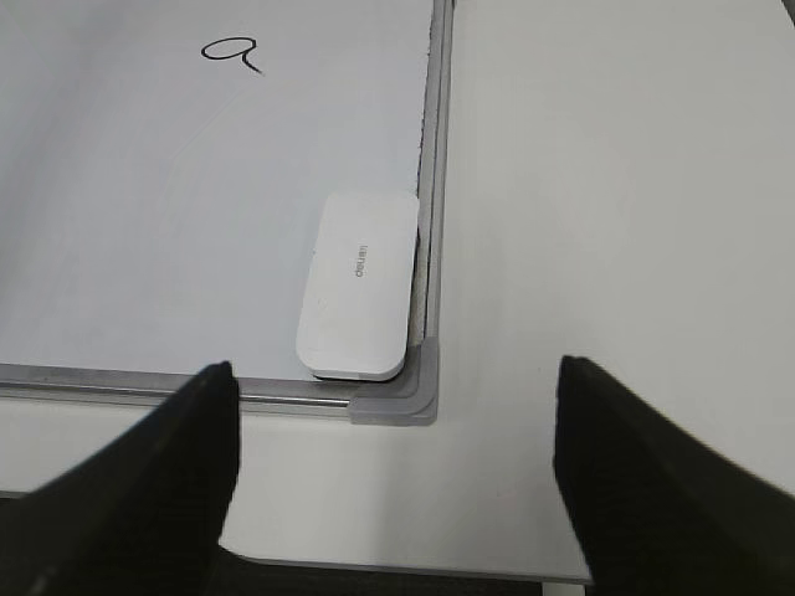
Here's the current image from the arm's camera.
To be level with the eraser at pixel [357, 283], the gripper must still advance 0.23 m.
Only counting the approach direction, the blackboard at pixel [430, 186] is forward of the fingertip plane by 0.32 m.
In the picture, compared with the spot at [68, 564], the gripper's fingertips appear higher.
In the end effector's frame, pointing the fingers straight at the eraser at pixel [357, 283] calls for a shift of 0.02 m left and 0.08 m down.
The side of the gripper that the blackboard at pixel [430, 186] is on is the right.
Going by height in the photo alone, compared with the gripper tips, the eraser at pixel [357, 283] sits higher.
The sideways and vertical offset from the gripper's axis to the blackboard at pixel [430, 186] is 0.03 m right and 0.05 m down.
